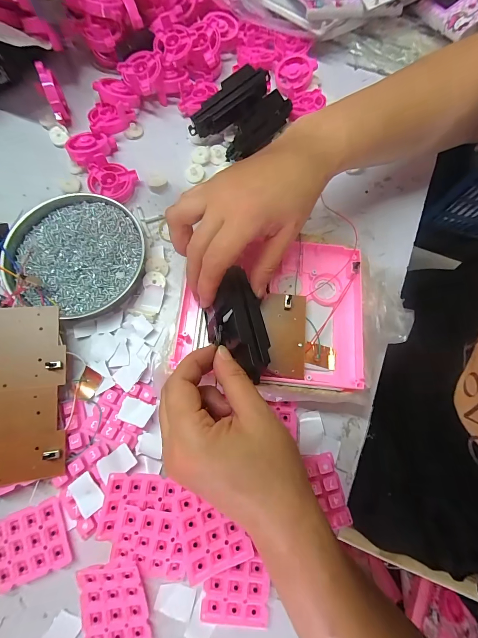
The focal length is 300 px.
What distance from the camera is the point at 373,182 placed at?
361mm

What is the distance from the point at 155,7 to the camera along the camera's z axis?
1.191ft

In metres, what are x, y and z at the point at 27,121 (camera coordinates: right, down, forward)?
(-0.263, -0.245, 0.362)

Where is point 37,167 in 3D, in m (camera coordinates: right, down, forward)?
(-0.241, -0.181, 0.350)

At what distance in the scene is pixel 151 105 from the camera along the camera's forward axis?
38.0 cm

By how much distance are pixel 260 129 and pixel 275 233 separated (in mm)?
189

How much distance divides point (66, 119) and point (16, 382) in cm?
31.7

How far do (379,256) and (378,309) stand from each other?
0.09m

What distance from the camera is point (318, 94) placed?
372mm

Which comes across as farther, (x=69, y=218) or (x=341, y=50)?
(x=341, y=50)

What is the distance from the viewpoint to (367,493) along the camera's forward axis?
331 mm

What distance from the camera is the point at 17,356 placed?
0.837 ft

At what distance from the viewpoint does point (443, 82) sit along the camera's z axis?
0.798 feet

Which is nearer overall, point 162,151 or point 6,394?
point 6,394

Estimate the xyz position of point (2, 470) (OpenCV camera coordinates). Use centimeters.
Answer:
(-18.6, 11.9, 23.2)

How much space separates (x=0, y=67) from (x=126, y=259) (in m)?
0.29

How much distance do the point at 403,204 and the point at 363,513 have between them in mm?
349

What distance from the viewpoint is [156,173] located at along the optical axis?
1.150ft

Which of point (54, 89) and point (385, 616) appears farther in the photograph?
point (54, 89)

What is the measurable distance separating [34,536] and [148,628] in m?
0.11

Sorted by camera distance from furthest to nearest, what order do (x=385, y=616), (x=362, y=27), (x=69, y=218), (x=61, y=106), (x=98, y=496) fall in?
(x=362, y=27) → (x=61, y=106) → (x=69, y=218) → (x=98, y=496) → (x=385, y=616)

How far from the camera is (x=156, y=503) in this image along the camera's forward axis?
0.783 ft

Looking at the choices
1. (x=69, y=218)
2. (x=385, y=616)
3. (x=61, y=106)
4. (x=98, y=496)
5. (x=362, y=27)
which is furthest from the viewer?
(x=362, y=27)
